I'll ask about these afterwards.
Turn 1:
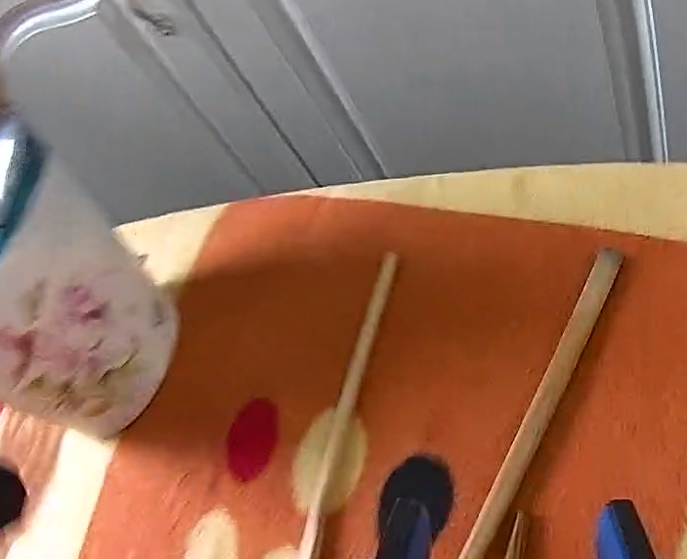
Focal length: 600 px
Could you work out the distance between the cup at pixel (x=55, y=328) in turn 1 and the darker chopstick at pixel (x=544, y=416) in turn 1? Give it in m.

0.196 m

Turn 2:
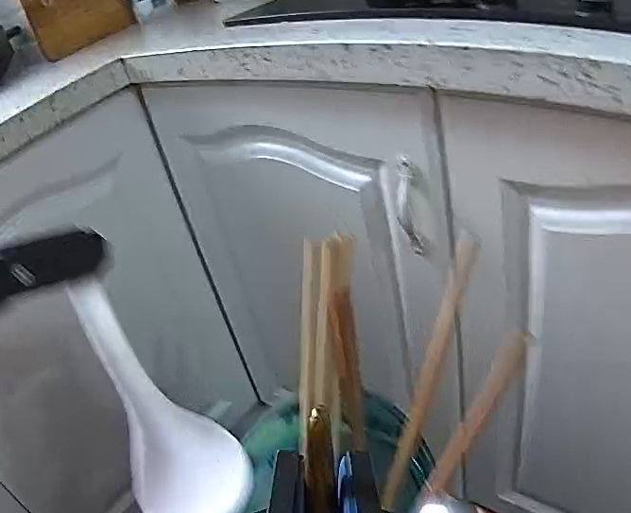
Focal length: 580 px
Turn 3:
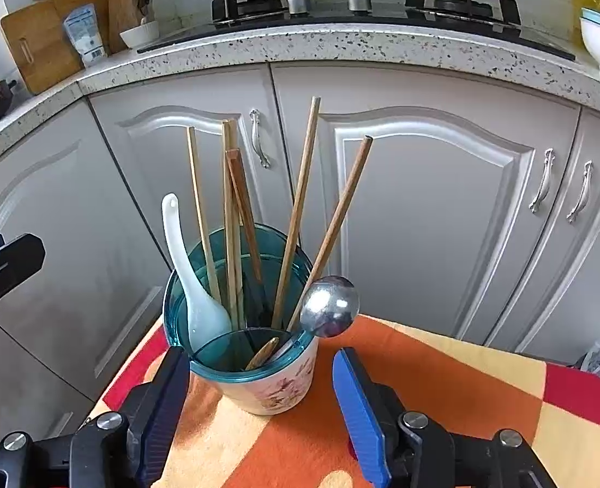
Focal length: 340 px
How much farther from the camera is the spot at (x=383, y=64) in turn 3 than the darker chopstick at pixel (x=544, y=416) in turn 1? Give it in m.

0.194 m

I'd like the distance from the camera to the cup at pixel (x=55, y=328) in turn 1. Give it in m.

0.234 m

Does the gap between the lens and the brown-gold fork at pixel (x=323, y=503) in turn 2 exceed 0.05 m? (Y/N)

Y

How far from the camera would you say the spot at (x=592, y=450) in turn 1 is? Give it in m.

0.171 m

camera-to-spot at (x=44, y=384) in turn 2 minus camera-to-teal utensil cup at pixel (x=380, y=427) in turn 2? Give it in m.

0.439 m

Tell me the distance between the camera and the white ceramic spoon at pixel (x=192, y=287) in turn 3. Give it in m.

0.246 m

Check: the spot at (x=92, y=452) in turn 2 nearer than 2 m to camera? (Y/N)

Y

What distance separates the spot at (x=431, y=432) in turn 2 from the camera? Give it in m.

0.795 m

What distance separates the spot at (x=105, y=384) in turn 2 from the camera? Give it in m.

0.825 m

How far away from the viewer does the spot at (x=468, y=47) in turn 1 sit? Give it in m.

0.477 m

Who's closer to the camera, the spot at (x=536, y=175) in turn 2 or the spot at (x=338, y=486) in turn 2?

the spot at (x=338, y=486) in turn 2

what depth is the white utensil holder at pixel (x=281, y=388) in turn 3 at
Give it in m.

0.234 m

